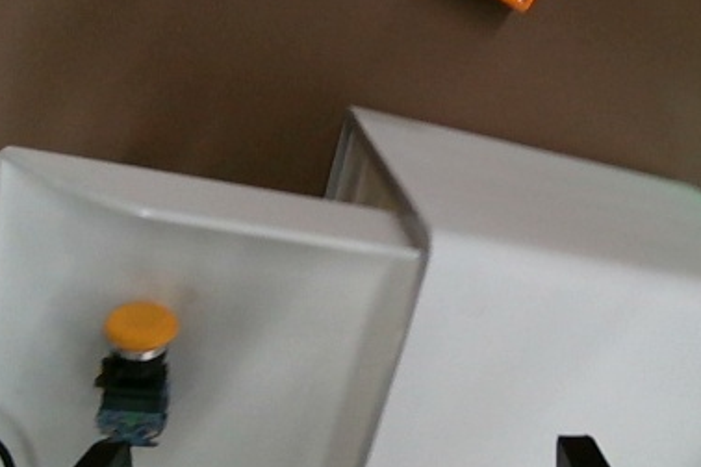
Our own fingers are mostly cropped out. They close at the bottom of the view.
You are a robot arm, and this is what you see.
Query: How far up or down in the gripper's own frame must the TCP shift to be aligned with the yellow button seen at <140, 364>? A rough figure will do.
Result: In the tool frame, the vertical correction needed to align with the yellow button seen at <140, 364> is 6 cm down.
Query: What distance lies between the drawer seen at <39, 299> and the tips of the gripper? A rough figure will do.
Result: The fingertips are 30 cm from the drawer seen at <39, 299>.
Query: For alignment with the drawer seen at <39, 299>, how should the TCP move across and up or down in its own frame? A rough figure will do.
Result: In the gripper's own frame, pointing the fingers straight at the drawer seen at <39, 299> calls for a shift of 18 cm left and 3 cm down.
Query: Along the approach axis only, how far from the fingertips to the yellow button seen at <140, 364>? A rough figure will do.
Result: Close to 22 cm.
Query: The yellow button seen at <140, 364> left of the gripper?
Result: Yep.
